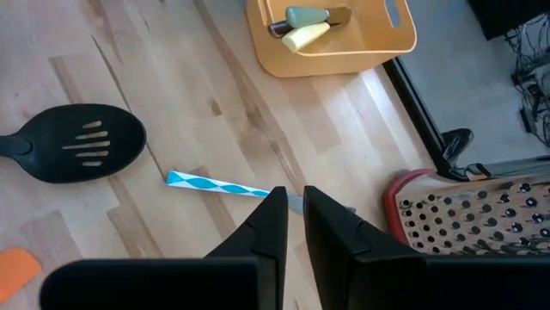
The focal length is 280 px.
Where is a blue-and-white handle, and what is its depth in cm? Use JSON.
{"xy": [178, 179], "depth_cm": 27.3}
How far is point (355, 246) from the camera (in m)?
0.062
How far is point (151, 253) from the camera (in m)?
0.260
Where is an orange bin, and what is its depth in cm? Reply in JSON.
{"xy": [371, 31], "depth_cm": 40.5}
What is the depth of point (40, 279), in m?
0.226
